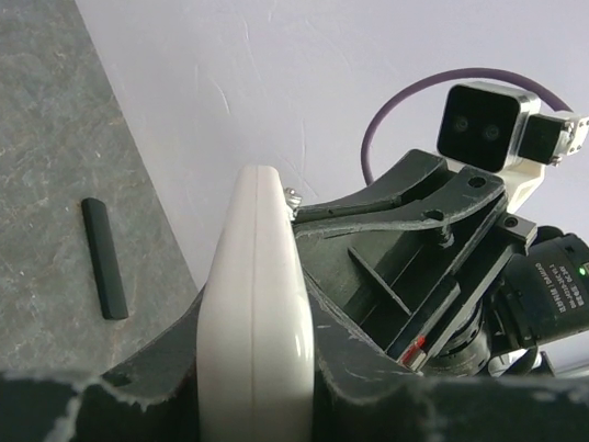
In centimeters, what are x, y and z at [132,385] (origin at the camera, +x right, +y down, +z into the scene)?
(-2.4, 2.4, 6.8)

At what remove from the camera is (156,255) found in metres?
0.709

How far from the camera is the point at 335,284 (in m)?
0.189

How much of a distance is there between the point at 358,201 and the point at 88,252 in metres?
0.419

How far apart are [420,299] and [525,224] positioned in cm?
6.8

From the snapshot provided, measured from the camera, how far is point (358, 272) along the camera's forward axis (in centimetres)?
19.8

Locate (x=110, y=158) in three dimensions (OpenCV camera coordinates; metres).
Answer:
(-0.269, -0.091, 0.676)

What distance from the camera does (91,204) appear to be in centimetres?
56.1

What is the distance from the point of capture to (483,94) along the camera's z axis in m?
0.258

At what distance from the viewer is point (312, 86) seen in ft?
2.601

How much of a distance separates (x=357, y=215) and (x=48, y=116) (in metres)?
0.497

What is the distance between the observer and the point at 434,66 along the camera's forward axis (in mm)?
778

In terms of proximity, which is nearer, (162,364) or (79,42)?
(162,364)

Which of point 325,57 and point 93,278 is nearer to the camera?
point 93,278

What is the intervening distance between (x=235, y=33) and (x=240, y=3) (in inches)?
1.88

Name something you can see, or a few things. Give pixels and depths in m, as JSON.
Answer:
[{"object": "black slim bar", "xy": [104, 258], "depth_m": 0.546}]

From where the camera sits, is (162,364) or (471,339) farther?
(471,339)

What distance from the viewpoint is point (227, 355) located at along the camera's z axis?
0.075m
